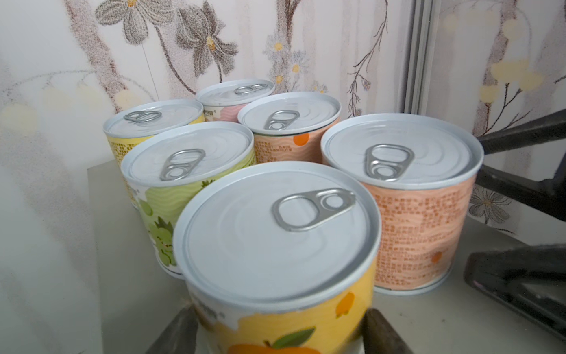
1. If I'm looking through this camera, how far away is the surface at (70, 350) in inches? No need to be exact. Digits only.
18
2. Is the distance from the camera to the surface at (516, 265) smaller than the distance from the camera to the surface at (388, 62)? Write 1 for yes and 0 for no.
1
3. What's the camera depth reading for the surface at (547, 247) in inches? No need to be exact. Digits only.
4
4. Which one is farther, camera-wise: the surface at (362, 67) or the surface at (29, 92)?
surface at (362, 67)
